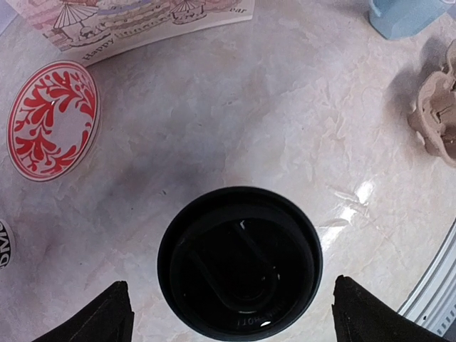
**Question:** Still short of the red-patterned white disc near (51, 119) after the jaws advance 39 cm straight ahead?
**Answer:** no

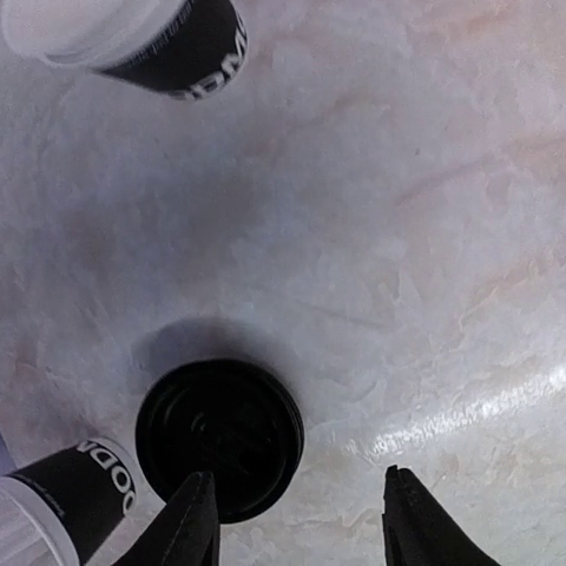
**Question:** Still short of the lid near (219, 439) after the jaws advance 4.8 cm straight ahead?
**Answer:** yes

